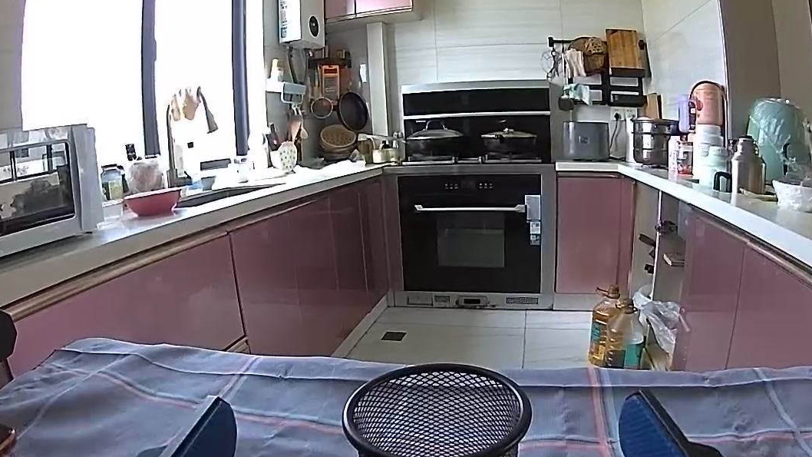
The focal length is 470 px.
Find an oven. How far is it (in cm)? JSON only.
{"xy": [474, 234], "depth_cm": 248.2}
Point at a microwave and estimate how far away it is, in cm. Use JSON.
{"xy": [31, 183], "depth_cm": 71.1}
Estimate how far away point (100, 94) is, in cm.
135.7
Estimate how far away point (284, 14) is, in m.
2.315
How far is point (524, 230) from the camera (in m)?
2.413
